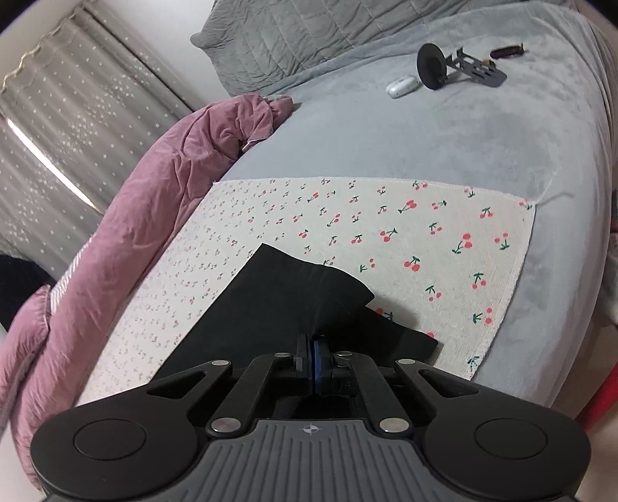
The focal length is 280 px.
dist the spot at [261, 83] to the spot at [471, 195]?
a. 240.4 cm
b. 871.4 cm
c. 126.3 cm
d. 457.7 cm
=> c
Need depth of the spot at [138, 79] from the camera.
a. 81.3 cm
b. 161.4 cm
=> b
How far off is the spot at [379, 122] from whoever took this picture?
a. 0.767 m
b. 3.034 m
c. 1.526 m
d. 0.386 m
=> d
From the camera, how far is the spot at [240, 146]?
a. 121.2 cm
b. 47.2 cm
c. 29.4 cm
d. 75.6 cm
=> d
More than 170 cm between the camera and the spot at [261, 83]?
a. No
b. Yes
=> a
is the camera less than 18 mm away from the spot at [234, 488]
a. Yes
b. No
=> b
